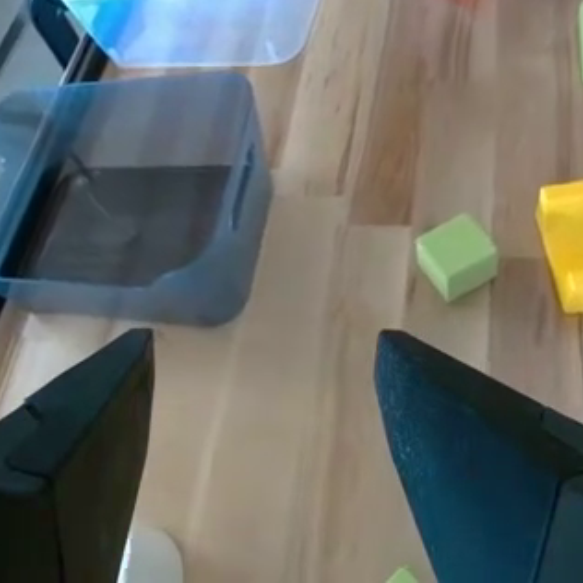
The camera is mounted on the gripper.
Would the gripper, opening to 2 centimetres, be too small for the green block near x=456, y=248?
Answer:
yes
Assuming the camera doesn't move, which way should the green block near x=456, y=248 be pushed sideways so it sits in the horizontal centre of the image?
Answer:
left
